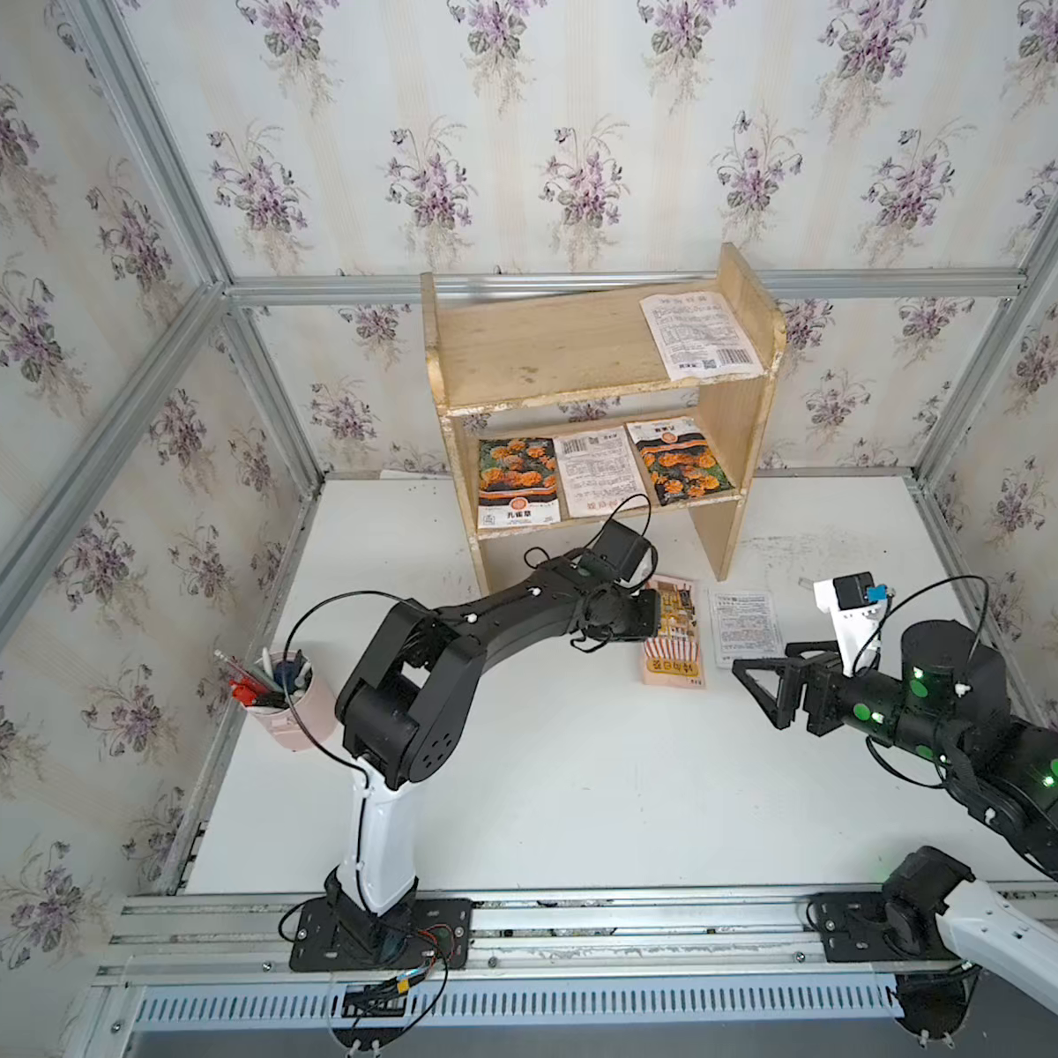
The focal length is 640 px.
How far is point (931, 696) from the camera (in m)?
0.503
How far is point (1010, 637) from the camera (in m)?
1.053
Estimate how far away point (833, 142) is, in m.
0.852
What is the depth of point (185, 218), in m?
0.857
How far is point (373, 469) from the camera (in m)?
1.251
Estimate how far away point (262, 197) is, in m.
0.876
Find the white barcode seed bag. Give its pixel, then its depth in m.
(692, 331), 0.782 m
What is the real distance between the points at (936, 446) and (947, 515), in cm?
13.3
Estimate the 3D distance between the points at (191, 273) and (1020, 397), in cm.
125.9
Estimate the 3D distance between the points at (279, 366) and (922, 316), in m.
1.058
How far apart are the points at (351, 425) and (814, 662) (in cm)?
93.8
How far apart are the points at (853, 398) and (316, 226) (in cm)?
91.8
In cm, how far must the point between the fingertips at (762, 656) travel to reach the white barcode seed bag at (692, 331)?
39.3
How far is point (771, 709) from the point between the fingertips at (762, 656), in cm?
9.1
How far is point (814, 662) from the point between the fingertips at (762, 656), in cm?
10.1
